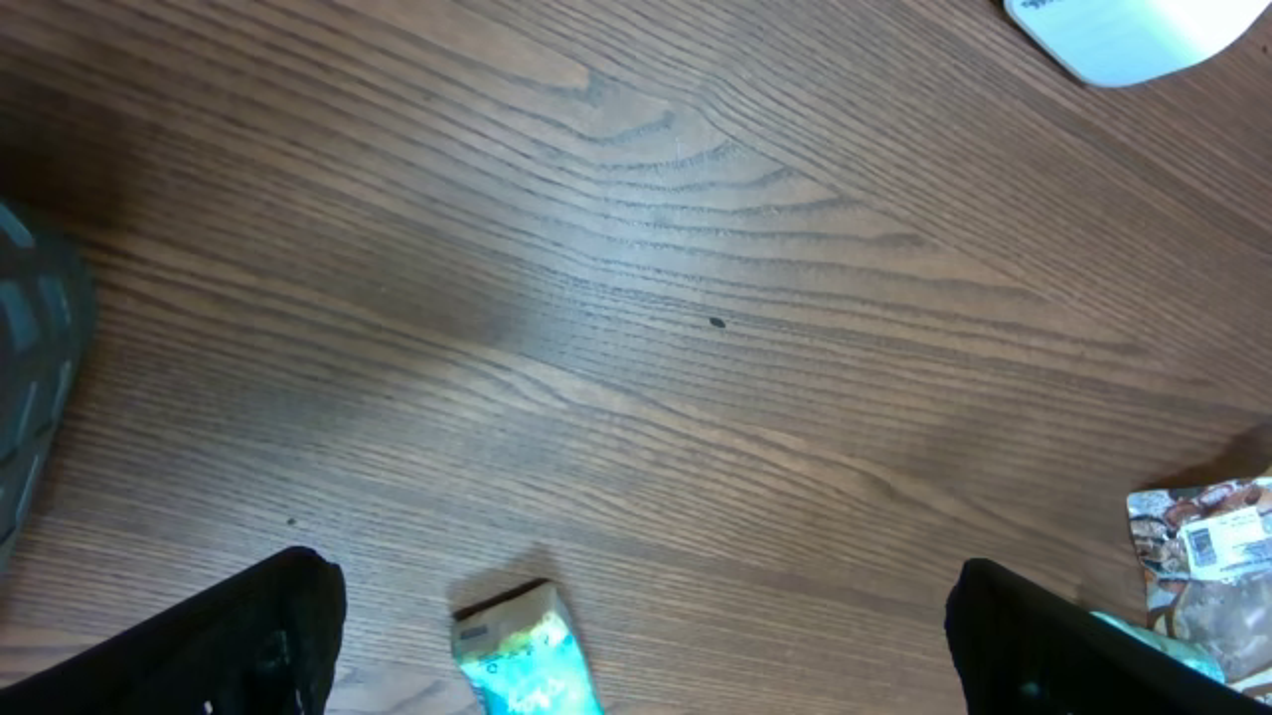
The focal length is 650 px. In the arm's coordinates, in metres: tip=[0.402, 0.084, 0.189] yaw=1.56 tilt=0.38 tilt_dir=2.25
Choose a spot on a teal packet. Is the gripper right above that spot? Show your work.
Teal packet: pixel (513, 644)
Spot straight below the gripper: (503, 343)
Offset right in the picture: about -0.004 m
Offset up in the picture: about -0.128 m
Picture right, in the arm's axes = (cos(yaw), sin(yaw)) = (cos(1.56), sin(1.56)) = (0.011, 1.000)
Picture up, in the arm's axes = (-sin(yaw), cos(yaw)) = (-1.000, 0.011)
Move = offset right * picture right + offset up * picture up = -0.004 * (0.011, 1.000) + (-0.128) * (-1.000, 0.011) = (0.128, -0.005) m
Goal = tip + move = (0.402, 0.084) + (0.128, -0.005) = (0.530, 0.079) m
Length of the move = sqrt(0.128^2 + (-0.005)^2) = 0.128 m
Lined up (within 0.02 m)? 0.128 >= 0.02, so no
